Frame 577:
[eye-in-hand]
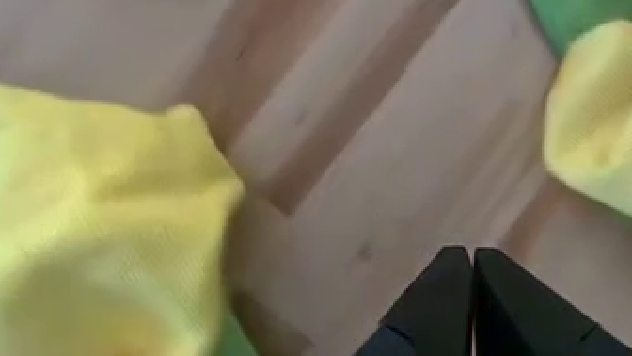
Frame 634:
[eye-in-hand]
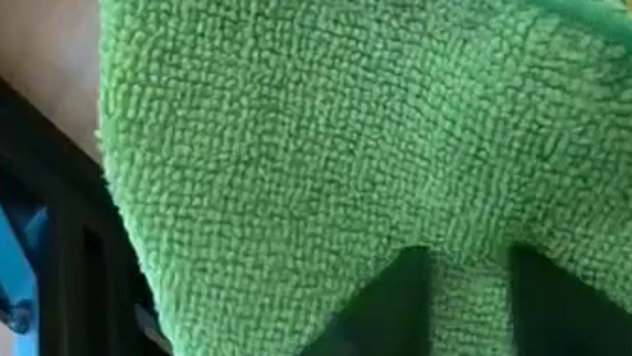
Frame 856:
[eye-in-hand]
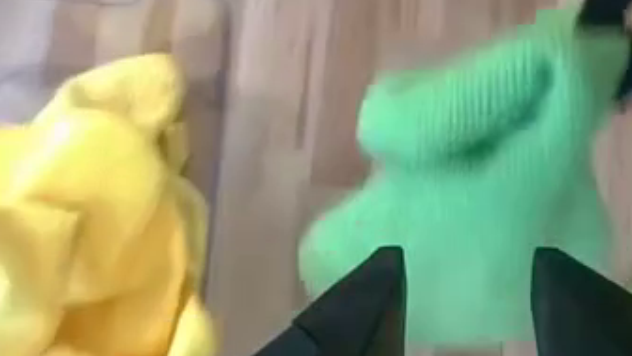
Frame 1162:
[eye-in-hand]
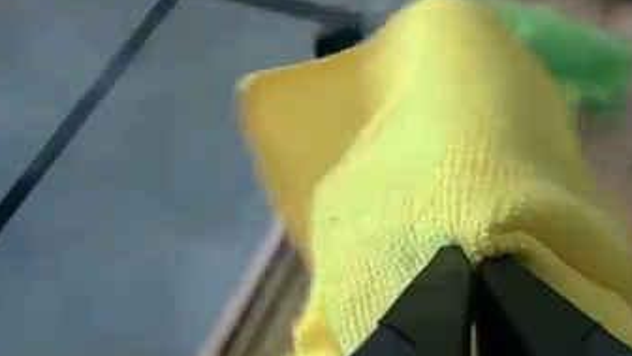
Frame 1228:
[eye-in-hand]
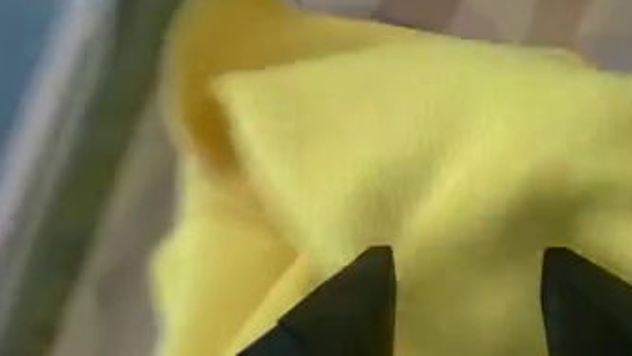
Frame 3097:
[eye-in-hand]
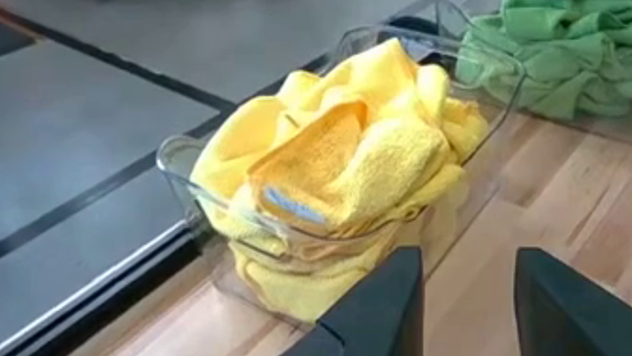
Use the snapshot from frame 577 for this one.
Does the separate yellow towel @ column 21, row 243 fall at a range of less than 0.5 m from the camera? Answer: yes
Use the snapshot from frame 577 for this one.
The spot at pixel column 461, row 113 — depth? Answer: about 0.297 m
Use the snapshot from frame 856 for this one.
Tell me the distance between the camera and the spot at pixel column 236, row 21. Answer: about 0.423 m
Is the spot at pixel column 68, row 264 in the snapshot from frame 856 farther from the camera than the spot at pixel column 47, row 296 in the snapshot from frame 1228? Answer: yes
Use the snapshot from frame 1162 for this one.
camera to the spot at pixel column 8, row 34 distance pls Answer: about 2.349 m
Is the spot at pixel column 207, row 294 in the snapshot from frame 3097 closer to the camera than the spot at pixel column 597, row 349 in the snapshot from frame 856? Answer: no
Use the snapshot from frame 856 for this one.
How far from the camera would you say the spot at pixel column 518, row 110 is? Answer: about 0.159 m
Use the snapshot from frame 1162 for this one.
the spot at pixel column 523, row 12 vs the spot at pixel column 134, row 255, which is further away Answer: the spot at pixel column 134, row 255
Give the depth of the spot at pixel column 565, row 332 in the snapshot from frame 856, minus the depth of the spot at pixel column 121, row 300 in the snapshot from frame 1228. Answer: -0.164 m
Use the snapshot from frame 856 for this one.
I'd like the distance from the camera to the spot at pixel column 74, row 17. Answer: about 0.422 m
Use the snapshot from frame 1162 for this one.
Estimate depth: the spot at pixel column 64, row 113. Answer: about 2.055 m
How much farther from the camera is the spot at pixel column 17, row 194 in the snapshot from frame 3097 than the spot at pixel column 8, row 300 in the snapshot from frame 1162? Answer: 0.378 m
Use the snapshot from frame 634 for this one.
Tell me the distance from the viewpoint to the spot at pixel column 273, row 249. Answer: about 0.107 m
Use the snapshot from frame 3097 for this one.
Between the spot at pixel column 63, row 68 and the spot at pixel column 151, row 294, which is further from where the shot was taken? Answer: the spot at pixel column 63, row 68
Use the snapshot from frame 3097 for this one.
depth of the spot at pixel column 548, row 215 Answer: about 0.478 m
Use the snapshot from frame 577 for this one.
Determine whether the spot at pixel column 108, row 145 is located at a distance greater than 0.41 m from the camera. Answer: no
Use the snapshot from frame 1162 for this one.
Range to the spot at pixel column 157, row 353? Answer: about 1.518 m
